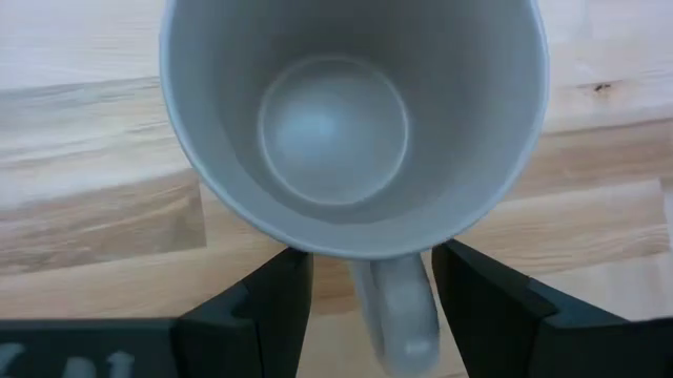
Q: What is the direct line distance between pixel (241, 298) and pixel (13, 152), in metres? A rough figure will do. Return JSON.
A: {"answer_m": 0.17}
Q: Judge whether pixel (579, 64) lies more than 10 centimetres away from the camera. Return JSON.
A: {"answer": true}
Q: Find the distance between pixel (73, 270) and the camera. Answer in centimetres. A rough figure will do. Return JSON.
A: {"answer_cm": 16}
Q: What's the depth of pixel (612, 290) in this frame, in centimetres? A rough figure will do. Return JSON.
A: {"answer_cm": 20}
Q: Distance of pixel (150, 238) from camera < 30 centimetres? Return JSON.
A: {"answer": true}
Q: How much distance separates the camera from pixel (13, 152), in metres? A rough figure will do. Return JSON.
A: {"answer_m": 0.16}
